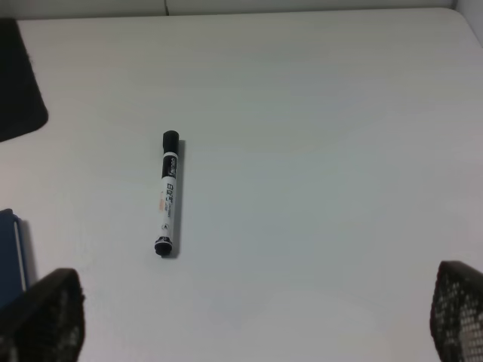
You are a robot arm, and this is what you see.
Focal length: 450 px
Question: Quick one: depth of the notebook, in cm? Format: JSON
Answer: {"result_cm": 39.5}

Question: Along the gripper's pointing direction, how far is the fingertip plane from the white pen, in cm? Format: JSON
Answer: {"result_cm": 29.6}

Question: How far apart sideways are the gripper tips and the notebook, and in what direction, in cm? Format: JSON Count right as positive.
Answer: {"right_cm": -20.0}

Question: Left or right: which way must the jaws travel to line up with the white pen? Format: JSON
Answer: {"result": "left"}

